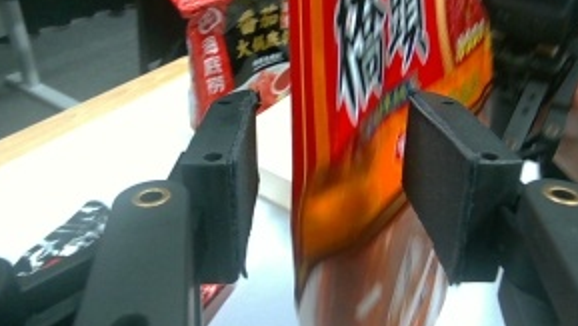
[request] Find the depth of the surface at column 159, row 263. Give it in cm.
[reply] 6.4
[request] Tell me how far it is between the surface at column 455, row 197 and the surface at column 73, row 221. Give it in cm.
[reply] 38.8
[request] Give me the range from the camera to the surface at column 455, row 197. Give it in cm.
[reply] 8.3
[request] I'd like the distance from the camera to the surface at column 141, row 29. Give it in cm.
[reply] 157.0
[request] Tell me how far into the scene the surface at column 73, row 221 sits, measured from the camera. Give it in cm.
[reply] 39.6
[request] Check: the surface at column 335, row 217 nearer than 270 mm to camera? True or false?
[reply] True
